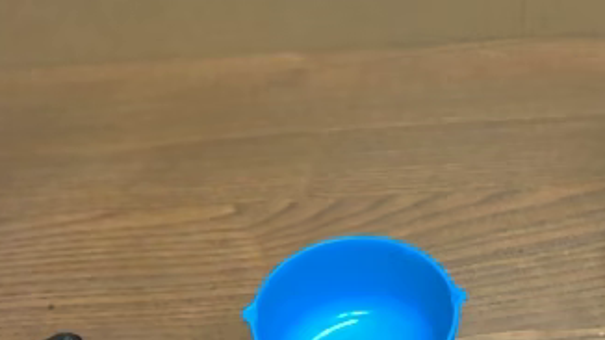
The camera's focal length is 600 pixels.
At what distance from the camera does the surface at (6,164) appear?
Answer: 49.0 cm.
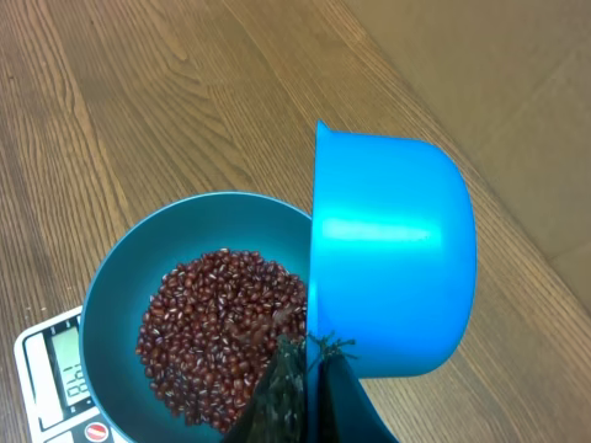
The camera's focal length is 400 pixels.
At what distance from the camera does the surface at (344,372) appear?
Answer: 7.5 cm.
